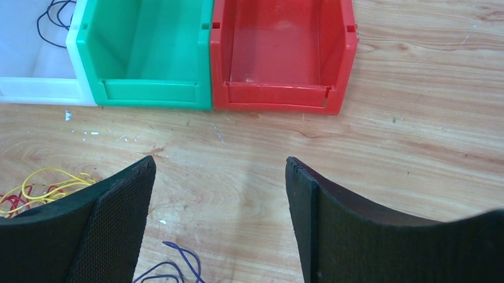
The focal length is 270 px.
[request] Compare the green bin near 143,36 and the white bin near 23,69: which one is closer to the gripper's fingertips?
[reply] The green bin
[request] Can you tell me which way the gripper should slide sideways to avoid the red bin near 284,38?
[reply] Left
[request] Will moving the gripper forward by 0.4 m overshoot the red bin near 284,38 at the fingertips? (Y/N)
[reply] Y
